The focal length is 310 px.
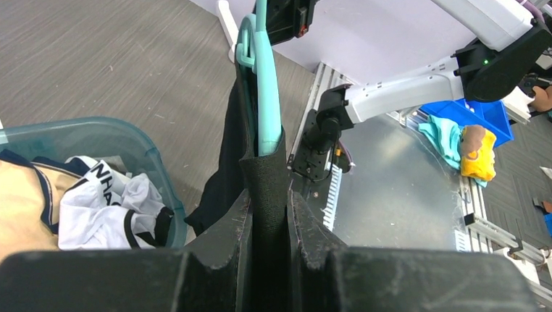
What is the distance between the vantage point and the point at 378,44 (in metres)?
0.831

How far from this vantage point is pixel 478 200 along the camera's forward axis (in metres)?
0.890

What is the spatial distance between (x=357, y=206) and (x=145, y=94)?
19.41 inches

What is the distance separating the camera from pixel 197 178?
0.558m

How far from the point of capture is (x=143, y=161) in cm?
46.4

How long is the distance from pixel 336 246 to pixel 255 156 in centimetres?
4.3

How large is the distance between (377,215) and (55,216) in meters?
0.589

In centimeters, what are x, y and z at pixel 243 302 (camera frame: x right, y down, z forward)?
(-0.8, 3.8, 7.9)

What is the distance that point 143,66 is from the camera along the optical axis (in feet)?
2.090

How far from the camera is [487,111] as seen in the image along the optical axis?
108.8 cm

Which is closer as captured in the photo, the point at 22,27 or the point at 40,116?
the point at 40,116

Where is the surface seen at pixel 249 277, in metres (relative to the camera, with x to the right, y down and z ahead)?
(-0.009, 0.040, 0.102)

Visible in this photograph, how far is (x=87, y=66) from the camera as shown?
0.581 m

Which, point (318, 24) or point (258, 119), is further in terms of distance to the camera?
point (318, 24)

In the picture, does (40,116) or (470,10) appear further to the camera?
(40,116)

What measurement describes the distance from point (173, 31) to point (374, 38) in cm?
50.5

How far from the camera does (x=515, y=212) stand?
7.770 feet

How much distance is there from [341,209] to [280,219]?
576 mm

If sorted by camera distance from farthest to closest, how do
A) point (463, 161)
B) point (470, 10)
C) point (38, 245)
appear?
1. point (463, 161)
2. point (470, 10)
3. point (38, 245)

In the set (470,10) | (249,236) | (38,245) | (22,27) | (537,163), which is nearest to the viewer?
(249,236)

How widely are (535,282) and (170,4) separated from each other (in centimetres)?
114.9

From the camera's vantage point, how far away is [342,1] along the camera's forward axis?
2.543 feet

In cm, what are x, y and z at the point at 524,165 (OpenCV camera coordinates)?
(227.8, 8.7, 285.8)
